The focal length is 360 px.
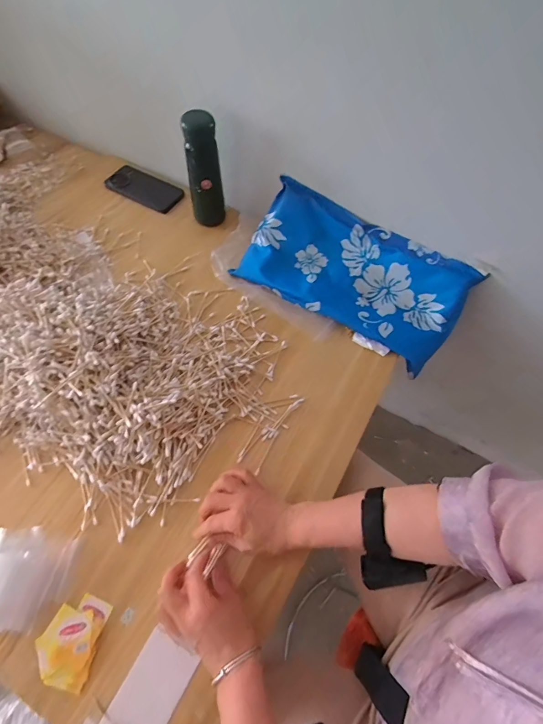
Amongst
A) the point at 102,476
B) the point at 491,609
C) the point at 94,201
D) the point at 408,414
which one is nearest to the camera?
the point at 491,609

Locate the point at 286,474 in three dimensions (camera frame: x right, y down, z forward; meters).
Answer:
(0.020, 0.155, 0.497)

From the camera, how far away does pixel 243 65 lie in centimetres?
51.9

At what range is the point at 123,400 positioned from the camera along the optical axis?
485 millimetres

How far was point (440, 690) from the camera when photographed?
23.3 centimetres

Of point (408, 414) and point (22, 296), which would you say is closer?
point (22, 296)

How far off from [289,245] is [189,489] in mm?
423

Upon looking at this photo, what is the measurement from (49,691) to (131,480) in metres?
0.225

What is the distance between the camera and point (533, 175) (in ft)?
1.105

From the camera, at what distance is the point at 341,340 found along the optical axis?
1.924 feet

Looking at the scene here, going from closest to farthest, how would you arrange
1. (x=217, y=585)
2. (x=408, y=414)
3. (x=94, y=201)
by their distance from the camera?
(x=217, y=585)
(x=94, y=201)
(x=408, y=414)

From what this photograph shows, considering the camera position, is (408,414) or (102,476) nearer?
(102,476)

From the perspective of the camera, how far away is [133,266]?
2.110 feet

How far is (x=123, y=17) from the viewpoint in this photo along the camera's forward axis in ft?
1.786

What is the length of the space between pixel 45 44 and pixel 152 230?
0.390m

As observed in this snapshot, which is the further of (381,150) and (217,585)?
(381,150)

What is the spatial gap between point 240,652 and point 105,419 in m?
0.308

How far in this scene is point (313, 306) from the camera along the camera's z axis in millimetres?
589

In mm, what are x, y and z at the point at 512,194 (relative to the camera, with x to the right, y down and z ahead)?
(251, -175, 377)

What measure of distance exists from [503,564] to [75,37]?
3.061ft

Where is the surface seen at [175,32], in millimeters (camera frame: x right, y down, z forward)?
(-142, -486, 534)

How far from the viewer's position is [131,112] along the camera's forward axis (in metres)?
0.652

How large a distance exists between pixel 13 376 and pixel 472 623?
57.1 cm
